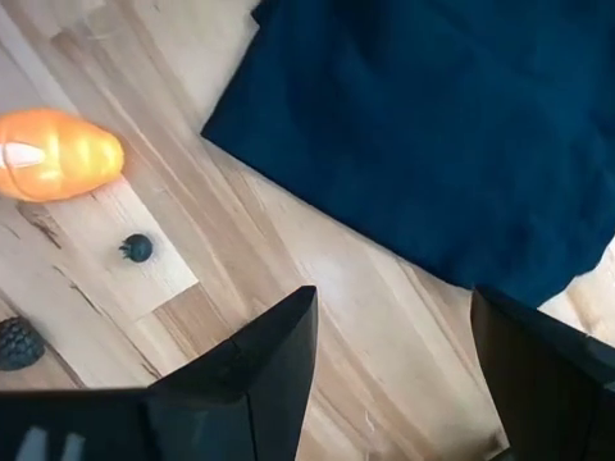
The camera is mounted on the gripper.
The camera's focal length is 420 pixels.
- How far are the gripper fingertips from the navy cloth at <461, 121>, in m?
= 0.147
